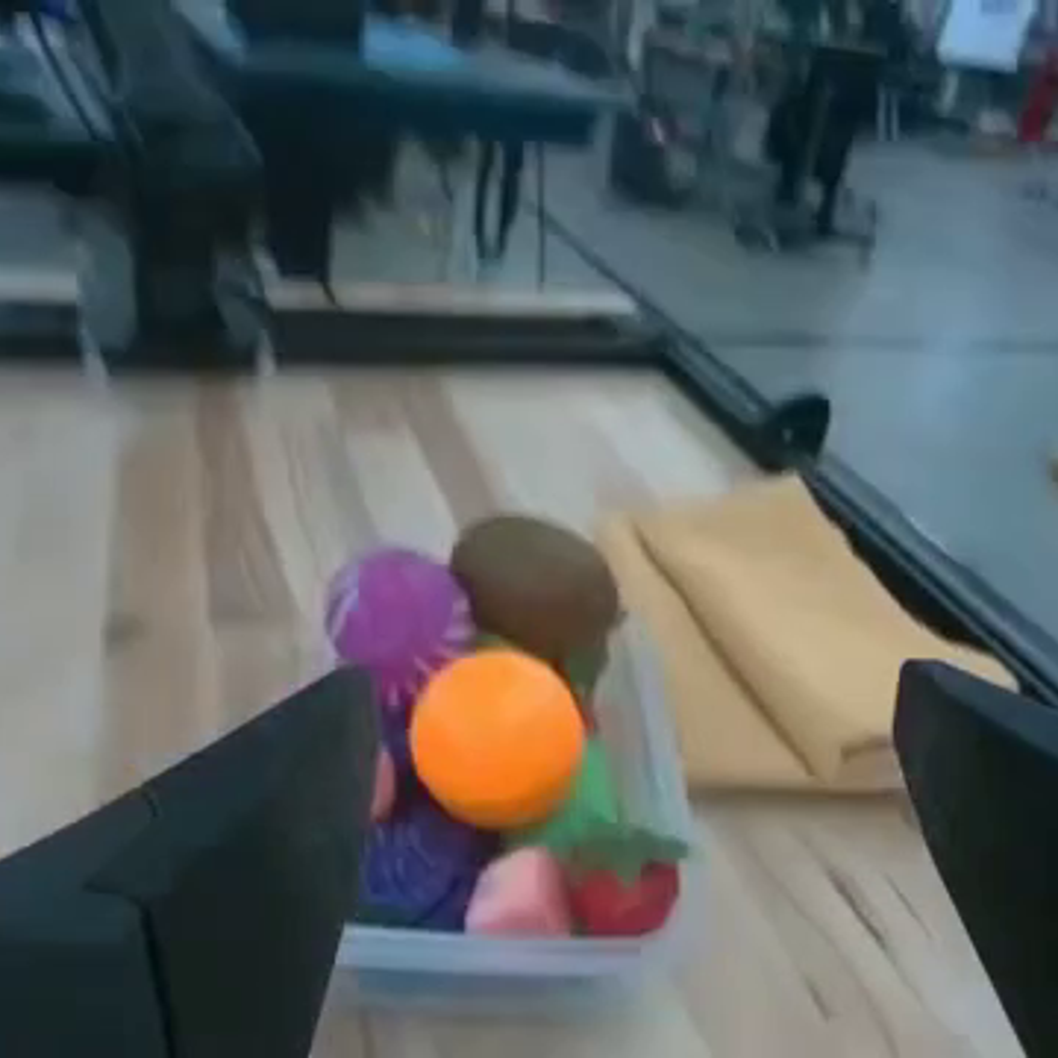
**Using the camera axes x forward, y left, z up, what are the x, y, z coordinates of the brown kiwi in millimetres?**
(330, 7, -11)

